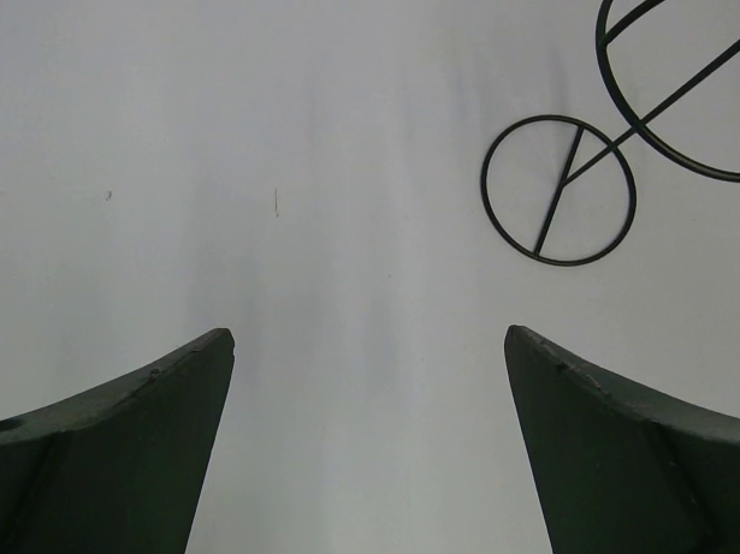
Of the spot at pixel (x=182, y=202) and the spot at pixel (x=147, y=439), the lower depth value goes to the spot at pixel (x=147, y=439).
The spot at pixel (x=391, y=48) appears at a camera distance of 43.6 centimeters.
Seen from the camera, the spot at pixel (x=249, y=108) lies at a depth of 41.5 centimeters.
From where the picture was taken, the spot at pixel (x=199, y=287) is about 38.3 centimeters away.
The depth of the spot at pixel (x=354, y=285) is 39.1 centimeters.
